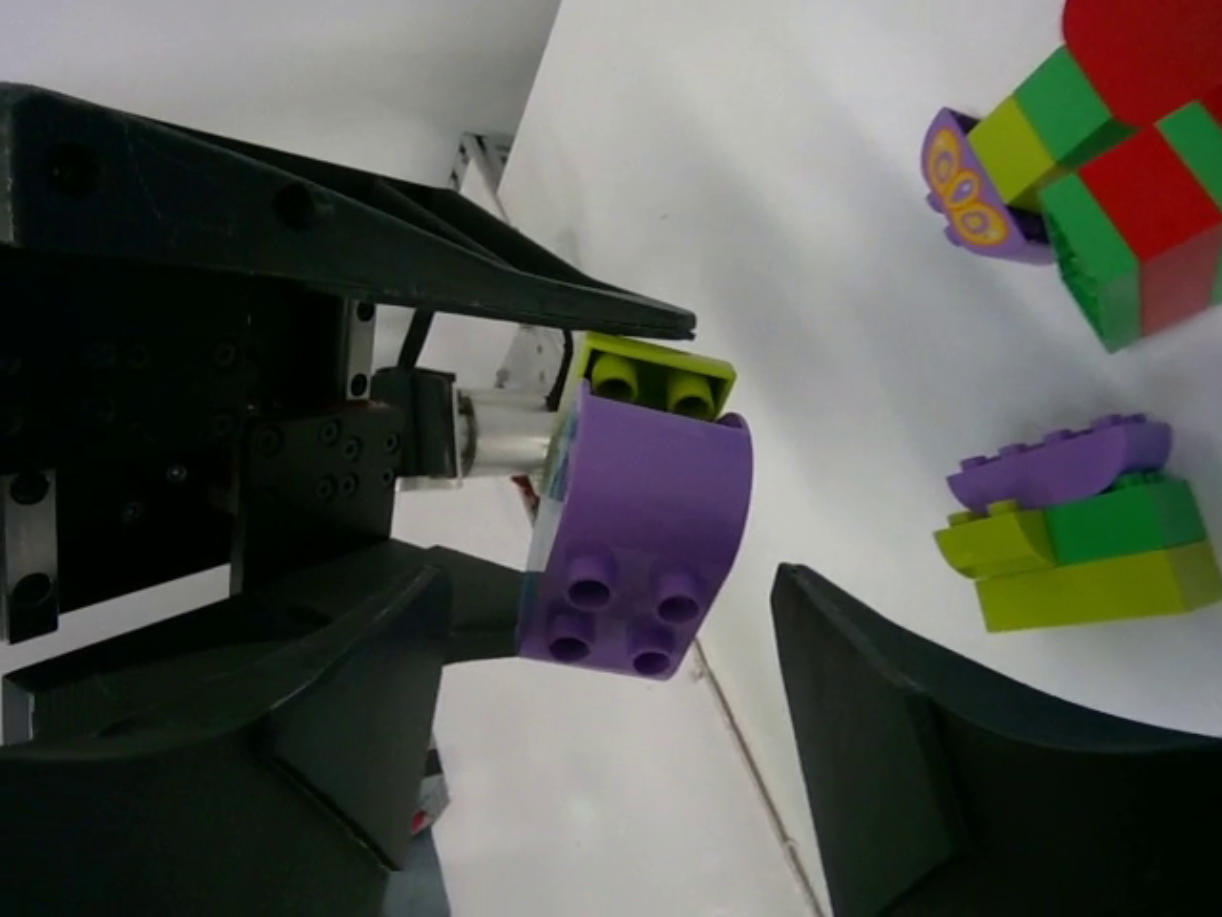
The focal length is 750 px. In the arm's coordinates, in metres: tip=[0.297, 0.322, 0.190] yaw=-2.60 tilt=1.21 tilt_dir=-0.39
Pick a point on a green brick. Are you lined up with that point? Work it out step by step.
Green brick: at (1148, 514)
Going straight down, the gripper lands at: (1039, 533)
Error right in the image ≈ 0.026 m
Error up in the image ≈ 0.006 m
Image right, in the arm's axes = (cos(yaw), sin(yaw)) = (cos(-2.60), sin(-2.60)) = (-0.857, -0.516)
Image up, in the arm's axes = (-sin(yaw), cos(yaw)) = (0.516, -0.857)
Move = error right × image right + error up × image up = 0.026 × (-0.857, -0.516) + 0.006 × (0.516, -0.857) = (-0.019, -0.019) m
New position = tip + move = (0.297, 0.322) + (-0.019, -0.019) = (0.278, 0.303) m
Distance to move = √((-0.019)² + (-0.019)²) = 0.027 m
Lined up (within 0.02 m)? 0.027 ≥ 0.02, so no
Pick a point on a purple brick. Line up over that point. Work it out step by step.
Purple brick: at (646, 491)
Going straight down, the gripper lands at: (1039, 533)
Error right in the image ≈ 0.021 m (measured in the arm's xy plane; from this camera angle, the point appears left of the landing spot)
Error up in the image ≈ 0.018 m
Image right, in the arm's axes = (cos(yaw), sin(yaw)) = (cos(-2.60), sin(-2.60)) = (-0.857, -0.516)
Image up, in the arm's axes = (-sin(yaw), cos(yaw)) = (0.516, -0.857)
Move = error right × image right + error up × image up = 0.021 × (-0.857, -0.516) + 0.018 × (0.516, -0.857) = (-0.009, -0.026) m
New position = tip + move = (0.297, 0.322) + (-0.009, -0.026) = (0.288, 0.296) m
Distance to move = √((-0.009)² + (-0.026)²) = 0.028 m
Lined up before the move (within 0.02 m)? 0.028 ≥ 0.02, so no
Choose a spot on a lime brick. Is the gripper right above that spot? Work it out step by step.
Lime brick: at (1173, 581)
Going straight down, the gripper lands at: (1039, 533)
Error right in the image ≈ 0.032 m
Error up in the image ≈ -0.012 m
Image right, in the arm's axes = (cos(yaw), sin(yaw)) = (cos(-2.60), sin(-2.60)) = (-0.857, -0.516)
Image up, in the arm's axes = (-sin(yaw), cos(yaw)) = (0.516, -0.857)
Move = error right × image right + error up × image up = 0.032 × (-0.857, -0.516) + (-0.012) × (0.516, -0.857) = (-0.034, -0.006) m
New position = tip + move = (0.297, 0.322) + (-0.034, -0.006) = (0.263, 0.316) m
Distance to move = √((-0.034)² + (-0.006)²) = 0.035 m
Lined up (within 0.02 m)? 0.035 ≥ 0.02, so no
